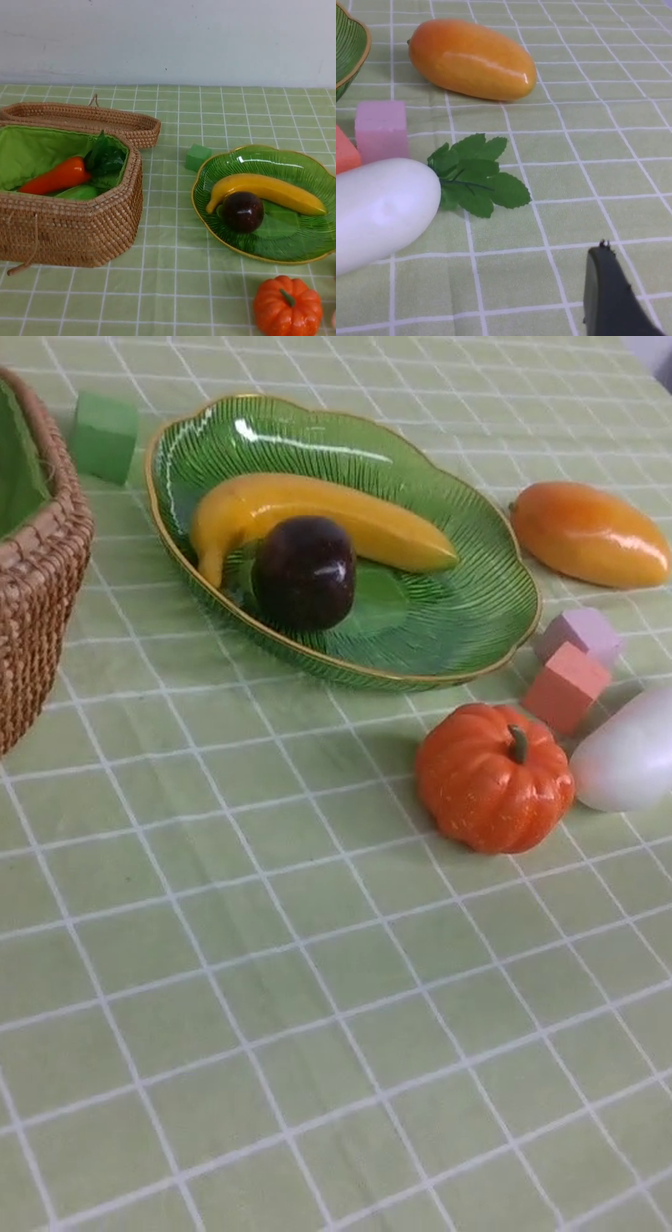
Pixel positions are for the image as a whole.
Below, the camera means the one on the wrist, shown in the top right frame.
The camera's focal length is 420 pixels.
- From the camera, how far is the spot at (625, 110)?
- 15.6 in
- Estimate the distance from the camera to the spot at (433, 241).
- 10.3 in
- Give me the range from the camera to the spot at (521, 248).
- 10.5 in
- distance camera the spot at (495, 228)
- 10.8 in
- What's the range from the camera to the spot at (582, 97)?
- 16.0 in
